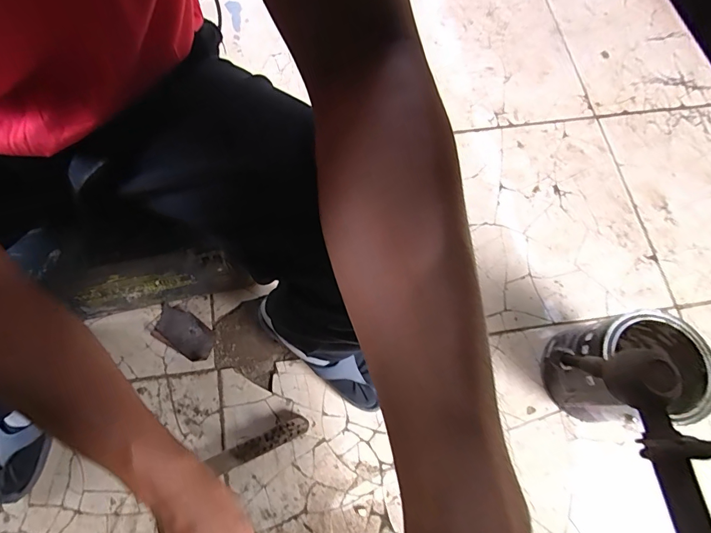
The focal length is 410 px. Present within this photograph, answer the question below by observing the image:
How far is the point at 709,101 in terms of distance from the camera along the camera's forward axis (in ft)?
2.781

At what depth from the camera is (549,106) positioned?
2.768ft

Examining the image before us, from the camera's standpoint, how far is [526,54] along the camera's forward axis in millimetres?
875

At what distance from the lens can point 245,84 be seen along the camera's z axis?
36.0 cm

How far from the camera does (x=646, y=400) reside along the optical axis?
0.992 ft

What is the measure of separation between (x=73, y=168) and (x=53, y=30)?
14.4cm

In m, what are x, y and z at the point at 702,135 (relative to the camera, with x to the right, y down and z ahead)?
(0.634, -0.243, 0.833)

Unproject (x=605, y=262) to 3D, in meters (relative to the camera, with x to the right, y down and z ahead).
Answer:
(0.424, -0.007, 0.758)

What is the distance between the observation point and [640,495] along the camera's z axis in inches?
25.63

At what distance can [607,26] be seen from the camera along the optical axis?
91.7 cm

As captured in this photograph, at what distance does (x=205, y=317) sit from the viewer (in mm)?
650

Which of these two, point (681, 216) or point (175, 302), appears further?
point (681, 216)

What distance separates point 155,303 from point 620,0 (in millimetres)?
1114

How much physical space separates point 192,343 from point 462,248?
55.1 centimetres

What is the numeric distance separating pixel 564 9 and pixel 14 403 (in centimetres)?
112.4

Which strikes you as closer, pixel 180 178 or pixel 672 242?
pixel 180 178

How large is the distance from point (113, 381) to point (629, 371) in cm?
37.9

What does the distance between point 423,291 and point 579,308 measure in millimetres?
670

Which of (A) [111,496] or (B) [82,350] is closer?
(B) [82,350]

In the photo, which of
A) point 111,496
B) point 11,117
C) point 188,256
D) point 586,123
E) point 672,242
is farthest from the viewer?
point 586,123

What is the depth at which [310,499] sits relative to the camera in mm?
595

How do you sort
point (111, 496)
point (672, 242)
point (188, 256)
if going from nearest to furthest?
point (188, 256)
point (111, 496)
point (672, 242)

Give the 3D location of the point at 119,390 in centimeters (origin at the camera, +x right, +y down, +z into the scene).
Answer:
(-18.5, 9.7, 29.9)
